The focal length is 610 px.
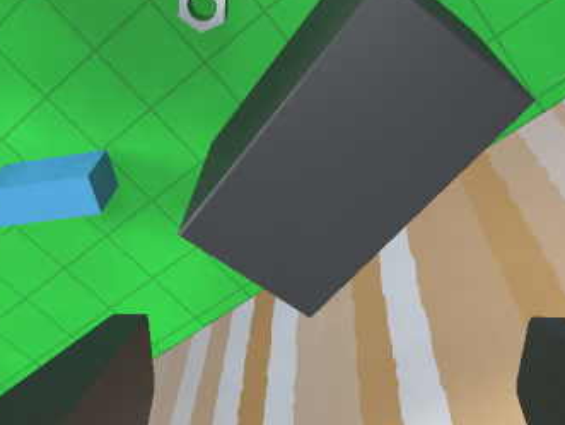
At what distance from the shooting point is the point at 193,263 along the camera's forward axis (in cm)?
27.8

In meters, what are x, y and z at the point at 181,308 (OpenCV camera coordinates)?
(-0.048, 0.046, 0.291)

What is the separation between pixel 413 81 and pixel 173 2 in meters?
0.105

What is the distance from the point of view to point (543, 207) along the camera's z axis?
0.732 meters

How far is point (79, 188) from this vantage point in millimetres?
233

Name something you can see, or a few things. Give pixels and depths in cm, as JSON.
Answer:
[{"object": "block", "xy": [50, 188], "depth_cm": 23.4}, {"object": "box", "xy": [349, 135], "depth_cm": 16.6}, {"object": "nut", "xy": [197, 17], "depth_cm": 21.7}]

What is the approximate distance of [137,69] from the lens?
0.766 feet

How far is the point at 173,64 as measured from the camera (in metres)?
0.232

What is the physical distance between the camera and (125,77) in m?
0.235

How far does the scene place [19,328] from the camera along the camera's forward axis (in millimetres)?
303

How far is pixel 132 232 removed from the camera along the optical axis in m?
0.271

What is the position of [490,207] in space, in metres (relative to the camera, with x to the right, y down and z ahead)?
(0.270, -0.007, 0.801)
